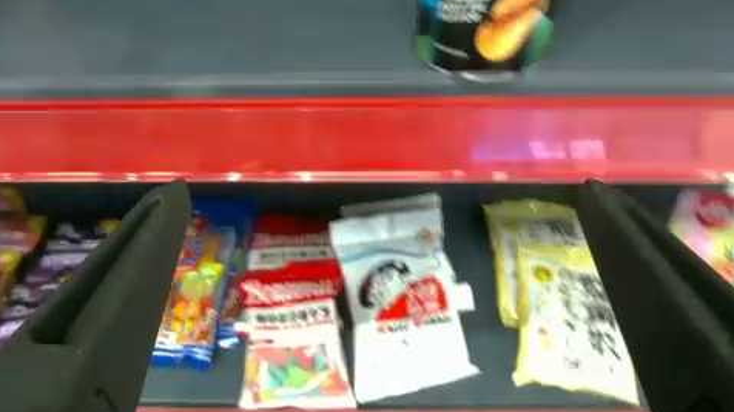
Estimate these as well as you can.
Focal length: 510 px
Between pixel column 670, row 301 and pixel column 36, row 372, which is nearer the lens?

Pixel column 36, row 372.

Which of these two is further from the camera: pixel column 609, row 148, pixel column 505, row 398?

Pixel column 505, row 398.

Camera distance of pixel column 511, row 144, in meters? No need to be exact.

0.24 m.

What distance is pixel column 63, row 50 from the camera at, in meters? No need to be exact.

0.26 m.

Where along the depth axis is pixel column 449, row 358, counting from the camera, in meters? No need to be exact.

0.58 m.

